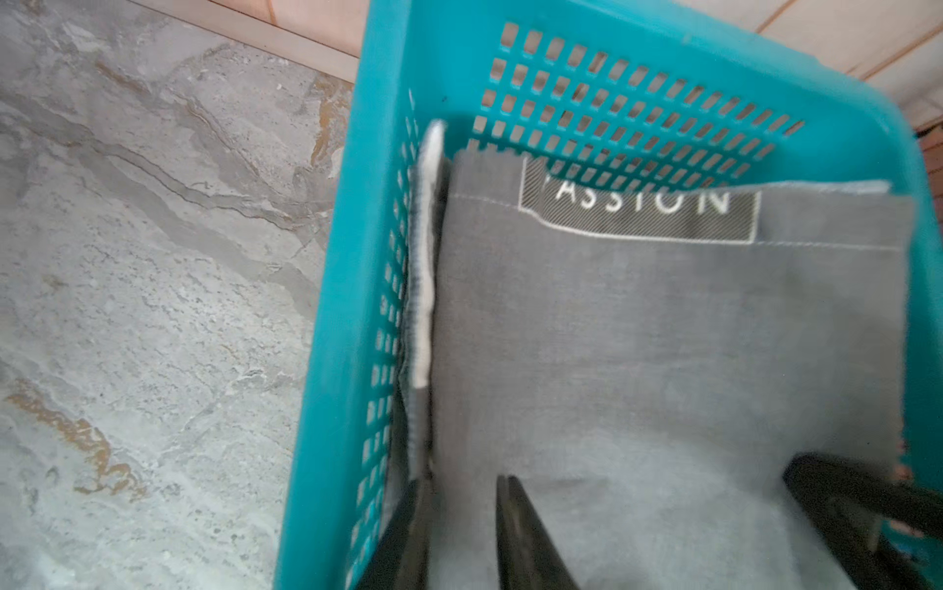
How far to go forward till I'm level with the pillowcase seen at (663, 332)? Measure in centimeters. 5.1 centimeters or so.
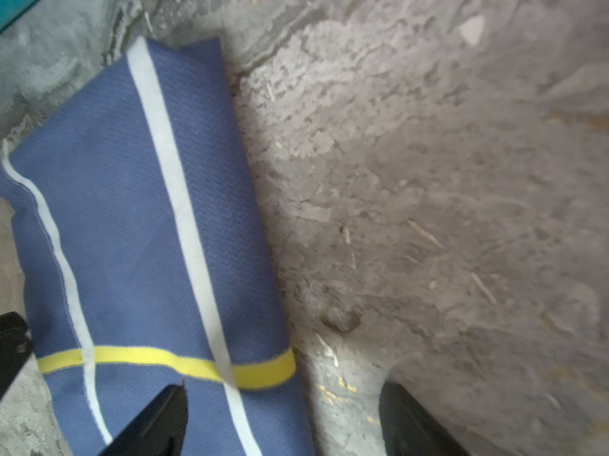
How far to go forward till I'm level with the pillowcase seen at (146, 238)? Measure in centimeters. 3.2 centimeters or so.
